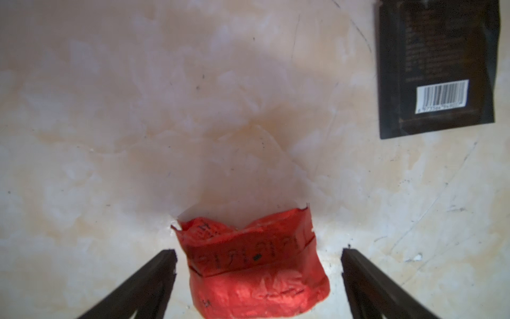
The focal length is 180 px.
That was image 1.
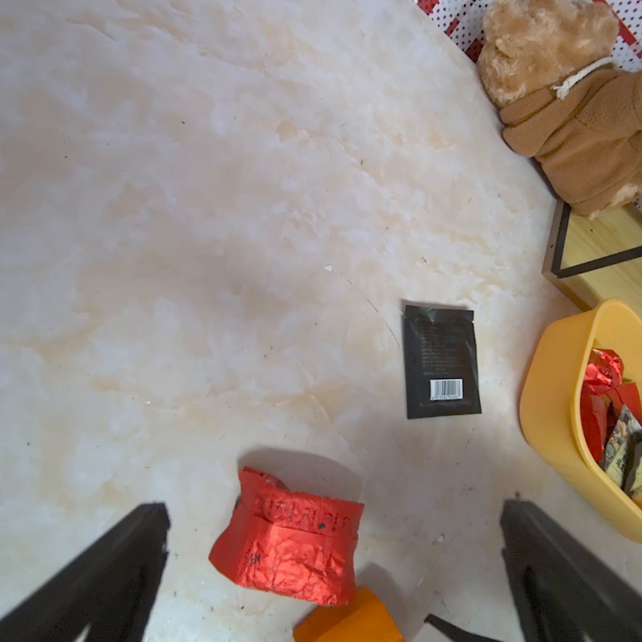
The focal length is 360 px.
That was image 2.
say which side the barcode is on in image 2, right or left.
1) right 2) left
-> 1) right
